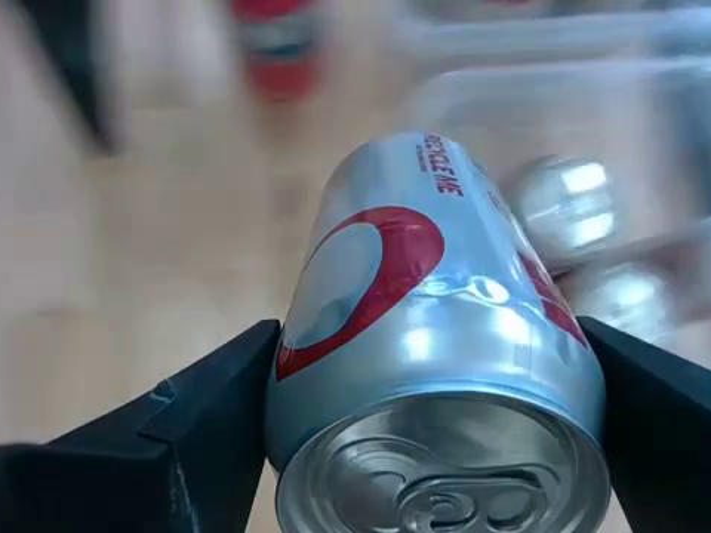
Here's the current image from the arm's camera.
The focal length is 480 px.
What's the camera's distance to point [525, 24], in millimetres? 235 millimetres
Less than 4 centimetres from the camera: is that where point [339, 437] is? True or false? false
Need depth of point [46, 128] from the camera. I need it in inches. 14.2 inches
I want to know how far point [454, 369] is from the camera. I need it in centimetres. 7.4 centimetres
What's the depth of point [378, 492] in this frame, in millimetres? 84 millimetres
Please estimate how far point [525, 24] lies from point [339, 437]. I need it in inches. 9.2 inches
